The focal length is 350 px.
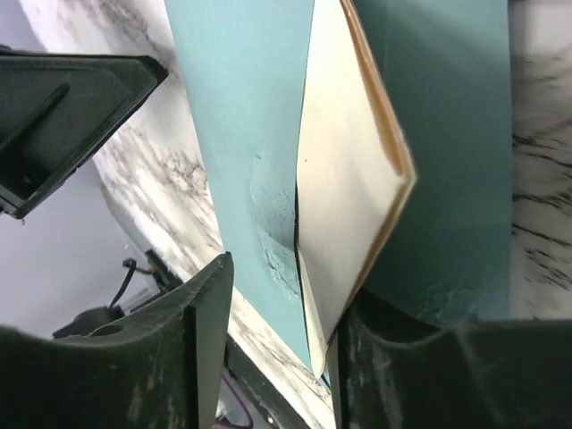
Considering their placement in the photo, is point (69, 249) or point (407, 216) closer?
point (407, 216)

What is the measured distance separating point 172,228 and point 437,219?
0.298m

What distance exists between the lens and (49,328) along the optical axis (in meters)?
0.684

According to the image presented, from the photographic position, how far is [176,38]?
15.1cm

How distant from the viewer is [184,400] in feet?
0.312

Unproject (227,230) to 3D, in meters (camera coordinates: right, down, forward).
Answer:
(-0.038, 0.008, 0.218)

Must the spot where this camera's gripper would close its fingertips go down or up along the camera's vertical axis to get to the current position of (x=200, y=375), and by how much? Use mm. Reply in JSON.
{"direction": "down", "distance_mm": 31}

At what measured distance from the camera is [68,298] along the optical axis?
68.1 cm

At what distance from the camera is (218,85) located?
14.3cm

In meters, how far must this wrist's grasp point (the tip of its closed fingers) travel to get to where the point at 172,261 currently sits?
0.311

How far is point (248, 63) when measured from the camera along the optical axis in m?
0.121

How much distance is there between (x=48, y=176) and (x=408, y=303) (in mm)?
165

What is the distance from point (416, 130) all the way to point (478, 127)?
13mm

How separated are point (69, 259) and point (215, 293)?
0.643 m

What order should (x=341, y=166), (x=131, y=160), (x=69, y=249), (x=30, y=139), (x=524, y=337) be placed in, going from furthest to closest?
(x=69, y=249) > (x=131, y=160) > (x=30, y=139) > (x=341, y=166) > (x=524, y=337)

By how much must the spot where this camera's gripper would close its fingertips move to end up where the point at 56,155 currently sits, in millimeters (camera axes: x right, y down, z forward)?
(-102, -48, 12)

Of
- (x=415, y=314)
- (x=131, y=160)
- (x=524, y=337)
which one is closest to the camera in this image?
(x=524, y=337)

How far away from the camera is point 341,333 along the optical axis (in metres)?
0.110

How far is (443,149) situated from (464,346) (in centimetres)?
5.0

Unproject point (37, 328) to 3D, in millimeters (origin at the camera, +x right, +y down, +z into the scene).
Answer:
(-483, 214, 664)

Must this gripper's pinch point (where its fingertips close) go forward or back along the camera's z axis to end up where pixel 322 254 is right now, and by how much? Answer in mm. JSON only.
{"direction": "back", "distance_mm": 42}

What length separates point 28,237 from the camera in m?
0.579

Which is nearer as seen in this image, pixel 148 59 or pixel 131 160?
pixel 148 59

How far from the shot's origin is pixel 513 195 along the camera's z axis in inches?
3.04

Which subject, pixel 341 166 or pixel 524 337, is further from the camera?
pixel 341 166

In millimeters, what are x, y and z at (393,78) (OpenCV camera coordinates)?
(24, -31, 78)

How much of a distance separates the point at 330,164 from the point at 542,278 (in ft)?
0.186
